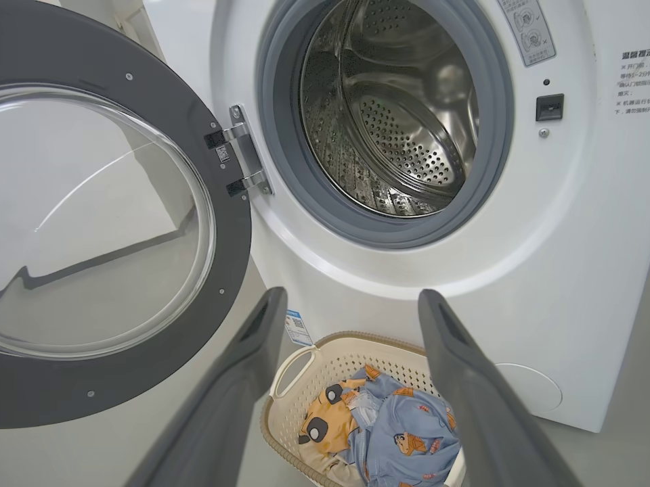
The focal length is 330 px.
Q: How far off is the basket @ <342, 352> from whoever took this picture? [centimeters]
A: It's 57.1 cm away.
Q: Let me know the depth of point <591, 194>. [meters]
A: Looks like 0.278 m.
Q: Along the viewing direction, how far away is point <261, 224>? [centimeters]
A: Maybe 57.6 cm.
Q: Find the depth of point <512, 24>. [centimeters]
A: Its depth is about 26.1 cm.
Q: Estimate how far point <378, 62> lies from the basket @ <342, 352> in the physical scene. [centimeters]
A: approx 54.3 cm
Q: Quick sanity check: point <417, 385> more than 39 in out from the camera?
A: no
